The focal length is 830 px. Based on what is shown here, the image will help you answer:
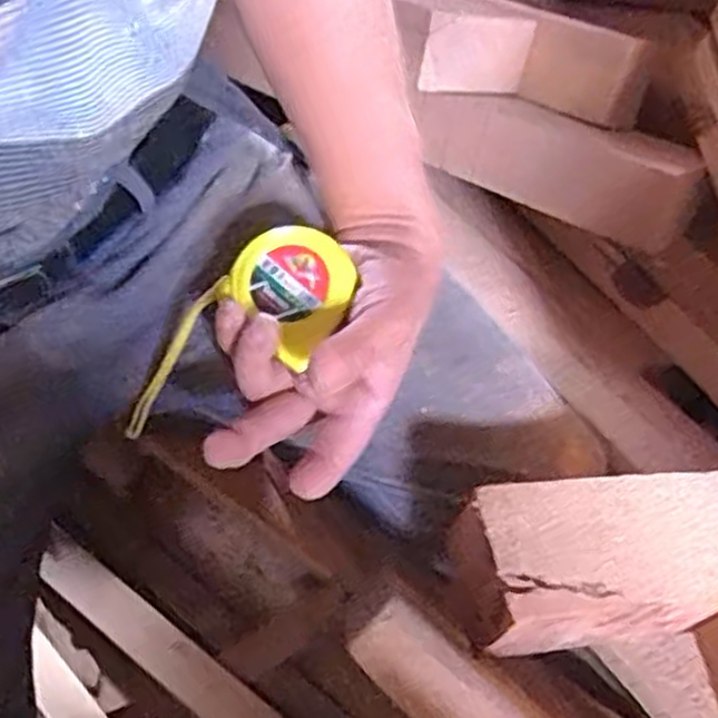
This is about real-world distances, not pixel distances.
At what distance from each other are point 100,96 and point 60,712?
46.7 cm

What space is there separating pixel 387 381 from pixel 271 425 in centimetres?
6.6

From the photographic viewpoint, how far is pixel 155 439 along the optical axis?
0.708 meters

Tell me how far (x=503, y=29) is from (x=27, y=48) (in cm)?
48.4

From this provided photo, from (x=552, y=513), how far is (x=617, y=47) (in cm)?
40.5

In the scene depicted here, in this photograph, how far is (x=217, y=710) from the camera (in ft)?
2.156

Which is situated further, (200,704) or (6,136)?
(200,704)

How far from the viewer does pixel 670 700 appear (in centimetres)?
55.2

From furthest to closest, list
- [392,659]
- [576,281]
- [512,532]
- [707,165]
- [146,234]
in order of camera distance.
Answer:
[576,281]
[707,165]
[146,234]
[512,532]
[392,659]

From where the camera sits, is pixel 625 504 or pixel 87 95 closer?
pixel 87 95

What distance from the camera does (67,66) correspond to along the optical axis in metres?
0.299

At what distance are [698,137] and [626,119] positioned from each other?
6.0 centimetres

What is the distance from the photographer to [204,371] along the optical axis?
498mm

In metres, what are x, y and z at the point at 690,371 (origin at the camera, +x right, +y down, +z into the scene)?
(0.269, 0.010, 0.677)

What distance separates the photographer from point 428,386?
48.8 centimetres

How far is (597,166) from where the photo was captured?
616 millimetres

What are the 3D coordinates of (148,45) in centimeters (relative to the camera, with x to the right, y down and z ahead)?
(-8.0, -11.9, 31.2)

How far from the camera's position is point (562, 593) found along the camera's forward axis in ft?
1.326

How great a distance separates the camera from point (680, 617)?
1.437 ft

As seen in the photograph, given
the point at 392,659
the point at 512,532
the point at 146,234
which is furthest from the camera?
the point at 146,234

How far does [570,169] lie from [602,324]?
0.160 meters

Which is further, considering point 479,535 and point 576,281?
point 576,281

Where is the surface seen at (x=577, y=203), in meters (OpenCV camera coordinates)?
(0.164, -0.117, 0.624)
